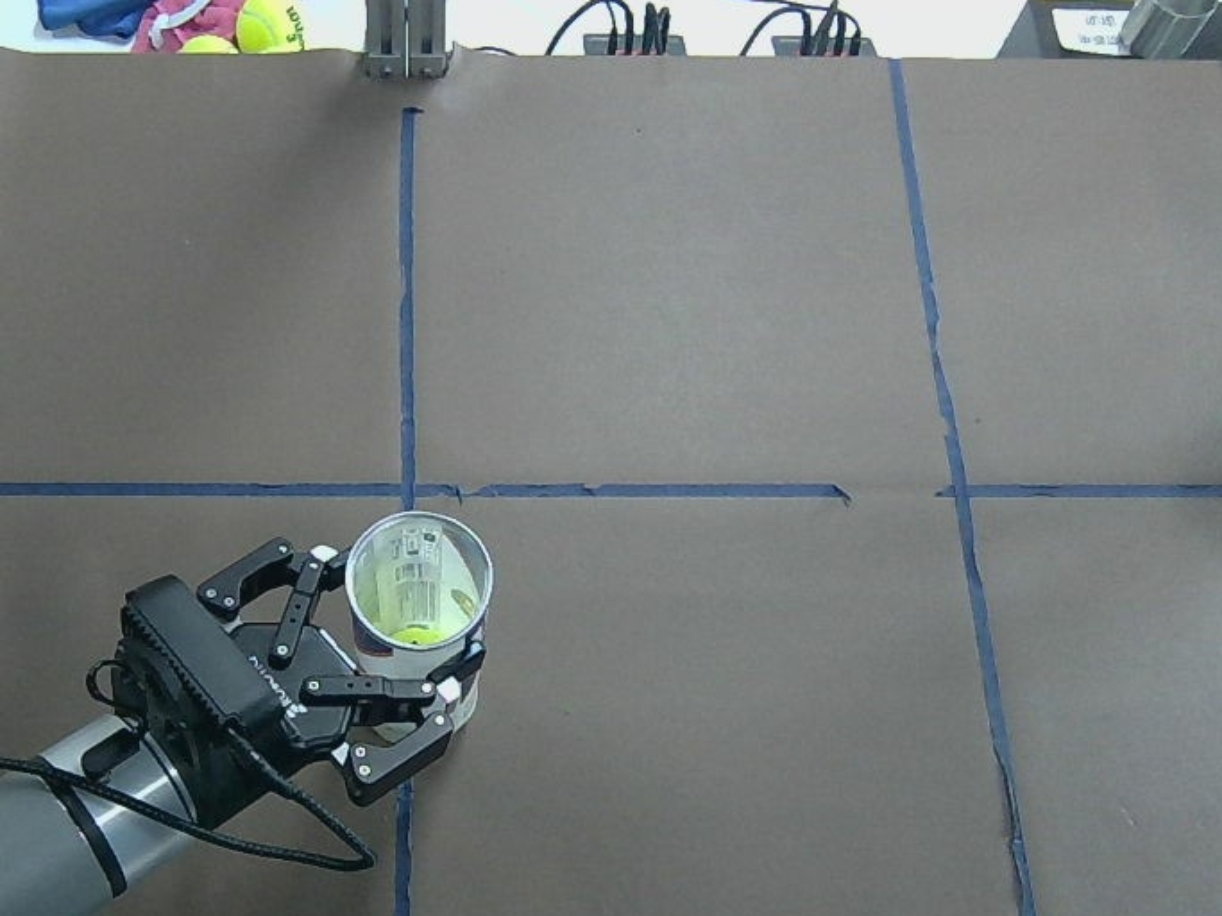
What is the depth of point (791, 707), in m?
0.84
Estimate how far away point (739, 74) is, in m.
1.03
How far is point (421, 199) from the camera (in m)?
0.99
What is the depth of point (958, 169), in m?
1.00
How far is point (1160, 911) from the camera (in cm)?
79.5
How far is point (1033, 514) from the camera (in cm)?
89.5
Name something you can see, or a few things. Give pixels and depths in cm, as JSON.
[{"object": "blue cloth", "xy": [102, 20], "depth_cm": 117.7}, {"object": "pink cloth", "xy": [172, 22], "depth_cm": 115.8}, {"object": "small metal cylinder", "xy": [1162, 25], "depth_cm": 107.2}, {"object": "aluminium frame post", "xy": [405, 36], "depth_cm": 99.2}, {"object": "tennis balls beside cloth", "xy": [263, 24], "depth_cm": 111.3}]
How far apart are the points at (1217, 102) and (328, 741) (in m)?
0.94
